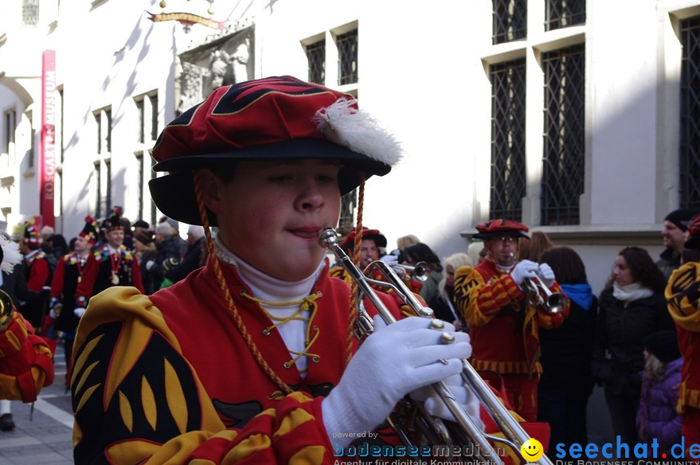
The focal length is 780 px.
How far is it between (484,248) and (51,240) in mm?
10610

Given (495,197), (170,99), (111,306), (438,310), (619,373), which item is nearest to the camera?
(111,306)

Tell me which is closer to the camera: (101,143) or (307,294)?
(307,294)

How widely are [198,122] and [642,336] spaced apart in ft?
14.7

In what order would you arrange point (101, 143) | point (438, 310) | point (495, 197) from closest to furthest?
1. point (438, 310)
2. point (495, 197)
3. point (101, 143)

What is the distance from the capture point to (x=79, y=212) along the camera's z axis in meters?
19.8

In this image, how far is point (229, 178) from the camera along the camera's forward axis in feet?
6.29

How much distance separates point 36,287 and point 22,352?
833cm

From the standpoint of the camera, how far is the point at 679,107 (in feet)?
21.6

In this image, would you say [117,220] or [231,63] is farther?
[231,63]

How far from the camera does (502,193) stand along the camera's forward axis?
28.2 feet

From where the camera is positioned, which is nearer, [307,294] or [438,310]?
[307,294]

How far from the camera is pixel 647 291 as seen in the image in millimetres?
5480

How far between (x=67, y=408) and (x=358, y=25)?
5.85 m

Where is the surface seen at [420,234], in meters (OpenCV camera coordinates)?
(0.84, 0.02, 9.30)

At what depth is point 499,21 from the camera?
28.0 ft

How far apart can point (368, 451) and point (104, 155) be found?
17.9m

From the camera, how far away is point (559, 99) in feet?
25.7

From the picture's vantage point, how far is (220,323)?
1.91 meters

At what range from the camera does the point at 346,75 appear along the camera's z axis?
10994 millimetres

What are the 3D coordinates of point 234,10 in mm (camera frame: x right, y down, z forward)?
(-1985, -3813, 13364)

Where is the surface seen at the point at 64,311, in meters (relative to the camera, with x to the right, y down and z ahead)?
(-3.38, 0.94, 9.18)

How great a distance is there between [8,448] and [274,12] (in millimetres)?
7777
